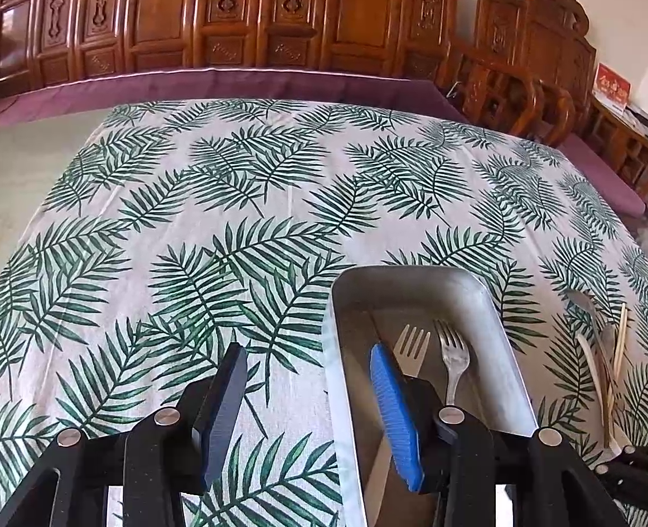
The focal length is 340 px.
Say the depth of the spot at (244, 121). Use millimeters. ~479 mm
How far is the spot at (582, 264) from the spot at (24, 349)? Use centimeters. ~63.6 cm
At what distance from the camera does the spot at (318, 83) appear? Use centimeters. ~93.3 cm
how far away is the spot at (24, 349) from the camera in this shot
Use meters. ~0.196 m
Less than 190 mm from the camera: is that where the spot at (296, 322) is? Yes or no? no
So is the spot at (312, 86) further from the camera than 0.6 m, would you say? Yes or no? yes
